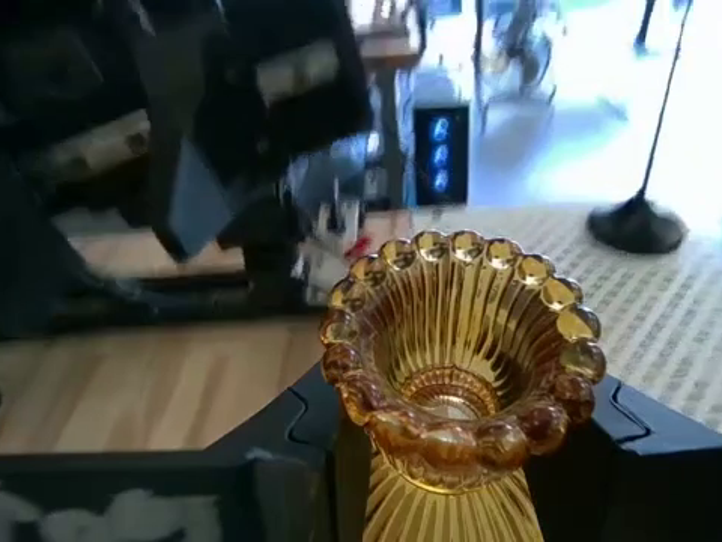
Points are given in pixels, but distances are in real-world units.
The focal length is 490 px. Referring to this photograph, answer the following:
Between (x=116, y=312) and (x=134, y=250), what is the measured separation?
0.140 metres

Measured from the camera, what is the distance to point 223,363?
0.492 meters

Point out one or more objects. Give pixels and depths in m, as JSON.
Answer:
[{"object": "flared cup", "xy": [453, 395], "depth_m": 0.078}]

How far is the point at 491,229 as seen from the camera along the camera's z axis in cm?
37.7

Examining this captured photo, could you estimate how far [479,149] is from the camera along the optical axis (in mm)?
2630

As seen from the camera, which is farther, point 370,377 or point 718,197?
point 718,197

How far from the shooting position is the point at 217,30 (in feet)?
0.483

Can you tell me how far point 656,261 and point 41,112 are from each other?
1.141 feet

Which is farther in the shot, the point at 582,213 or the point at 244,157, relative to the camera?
the point at 582,213

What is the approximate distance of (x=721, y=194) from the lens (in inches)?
81.21

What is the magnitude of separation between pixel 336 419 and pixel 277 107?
13.5 centimetres

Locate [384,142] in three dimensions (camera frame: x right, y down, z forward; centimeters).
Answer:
(7.6, -40.1, 152.5)

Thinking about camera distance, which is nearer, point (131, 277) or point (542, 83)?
point (131, 277)

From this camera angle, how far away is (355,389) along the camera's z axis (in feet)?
0.234

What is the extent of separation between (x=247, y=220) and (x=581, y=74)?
3.500 metres

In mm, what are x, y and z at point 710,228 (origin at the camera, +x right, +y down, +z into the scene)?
(1444, -177, 1892)

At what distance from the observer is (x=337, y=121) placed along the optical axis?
0.185 metres

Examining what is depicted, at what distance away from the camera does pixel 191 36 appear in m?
0.144
